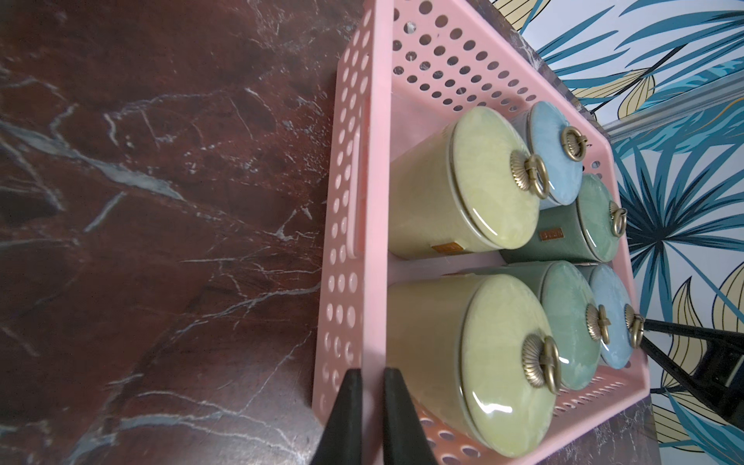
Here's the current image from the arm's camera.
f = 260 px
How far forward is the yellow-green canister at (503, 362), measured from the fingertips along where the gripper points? The yellow-green canister at (503, 362) is 15 mm ahead.
